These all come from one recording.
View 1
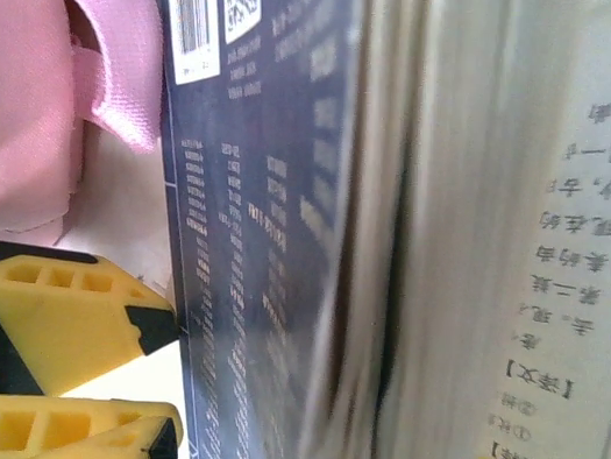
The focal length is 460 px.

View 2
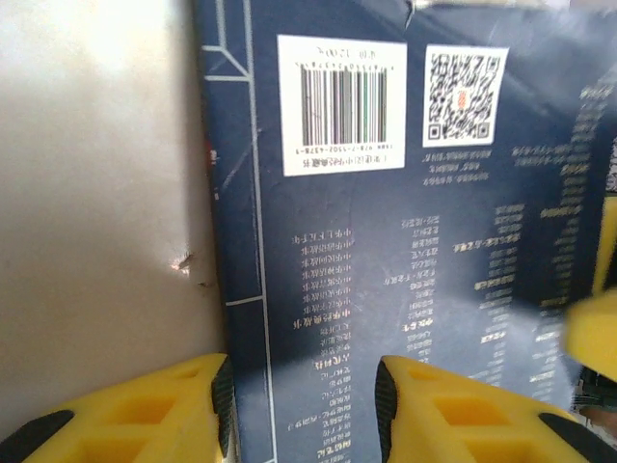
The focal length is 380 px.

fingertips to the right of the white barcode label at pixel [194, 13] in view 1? yes
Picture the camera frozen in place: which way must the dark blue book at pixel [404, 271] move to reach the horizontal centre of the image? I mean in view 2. left
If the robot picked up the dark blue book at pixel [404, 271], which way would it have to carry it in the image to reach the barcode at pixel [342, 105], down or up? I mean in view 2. up
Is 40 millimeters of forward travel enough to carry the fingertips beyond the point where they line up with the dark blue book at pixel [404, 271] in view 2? yes
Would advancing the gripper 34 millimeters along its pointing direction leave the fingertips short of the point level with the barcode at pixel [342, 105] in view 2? no
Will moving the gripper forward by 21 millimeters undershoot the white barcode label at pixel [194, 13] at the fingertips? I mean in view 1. yes
